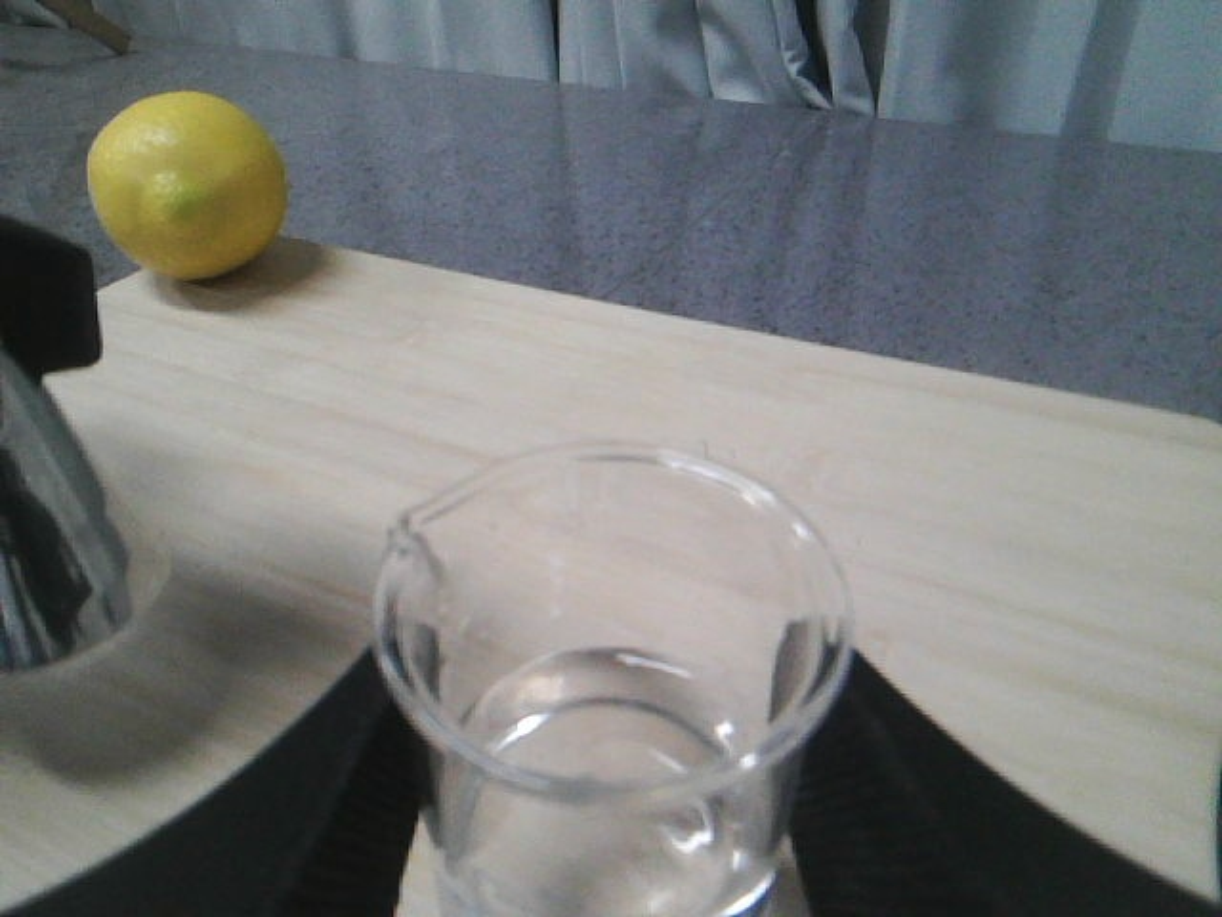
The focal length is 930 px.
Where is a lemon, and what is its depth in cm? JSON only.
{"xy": [188, 186], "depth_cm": 31.0}
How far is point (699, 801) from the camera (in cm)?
8.7
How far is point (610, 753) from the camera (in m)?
0.127
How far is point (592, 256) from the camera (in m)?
0.416
